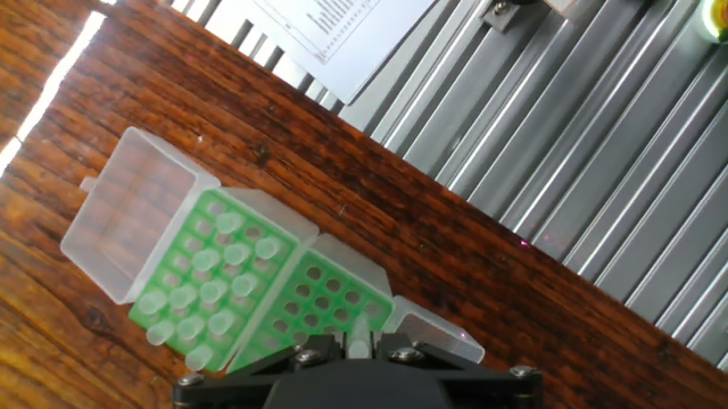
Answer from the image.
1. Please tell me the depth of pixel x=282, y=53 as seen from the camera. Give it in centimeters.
~51.5cm
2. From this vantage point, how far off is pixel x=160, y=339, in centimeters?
~39.0cm
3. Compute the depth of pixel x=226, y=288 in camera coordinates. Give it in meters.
~0.393m
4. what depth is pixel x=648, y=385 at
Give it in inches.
~20.8in
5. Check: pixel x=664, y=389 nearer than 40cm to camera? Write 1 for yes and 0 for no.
0
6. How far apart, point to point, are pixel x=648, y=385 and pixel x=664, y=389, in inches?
~0.7in
